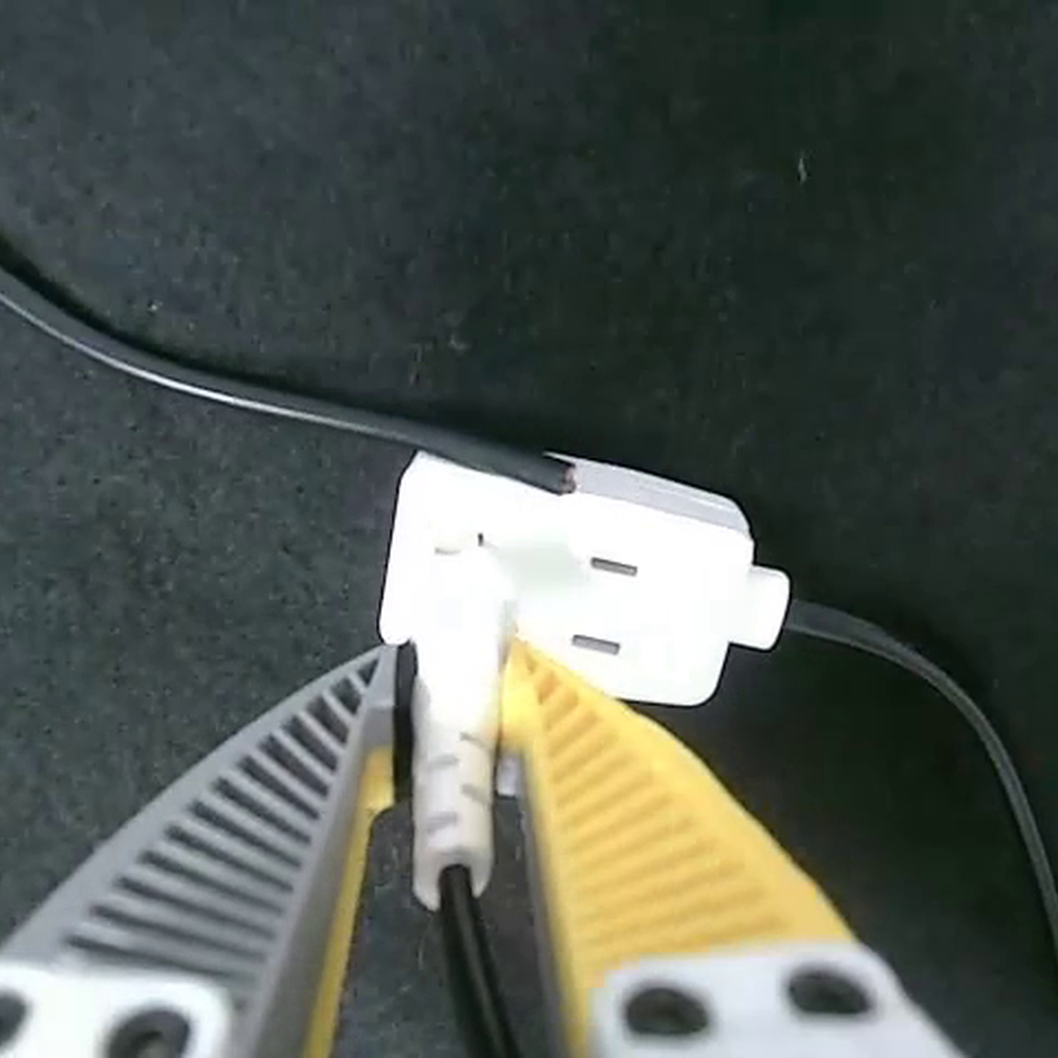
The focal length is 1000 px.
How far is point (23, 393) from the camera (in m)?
0.159
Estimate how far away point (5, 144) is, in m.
0.153
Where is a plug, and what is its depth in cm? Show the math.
Location: (633, 574)
Edge pixels: (394, 528), (780, 620)
Span in the image = sqrt((780 - 394)^2 + (620 - 528)^2) = 397 px
Real span ≈ 5.9 cm
Depth = focal length * real span / span in the image = 1000 * 5.9 / 397 = 14.9 cm
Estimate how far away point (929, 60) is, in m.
0.150
